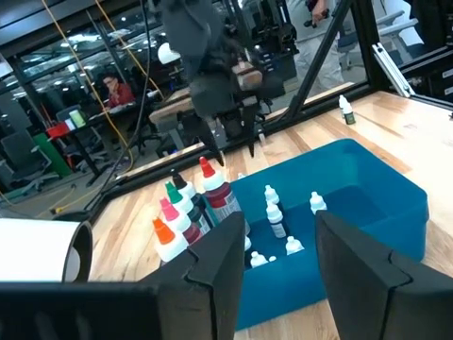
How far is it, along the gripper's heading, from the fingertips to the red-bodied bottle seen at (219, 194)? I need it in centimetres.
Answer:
25.5 cm
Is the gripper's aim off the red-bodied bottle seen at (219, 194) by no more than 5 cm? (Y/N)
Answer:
N
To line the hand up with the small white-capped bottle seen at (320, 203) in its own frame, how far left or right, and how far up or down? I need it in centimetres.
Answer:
7.1 cm to the right, then 11.0 cm down
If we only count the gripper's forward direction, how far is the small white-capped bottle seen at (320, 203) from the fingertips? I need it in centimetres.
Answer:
24.8 cm
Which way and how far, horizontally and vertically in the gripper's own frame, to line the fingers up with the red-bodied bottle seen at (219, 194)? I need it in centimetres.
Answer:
5.5 cm to the left, then 10.0 cm down
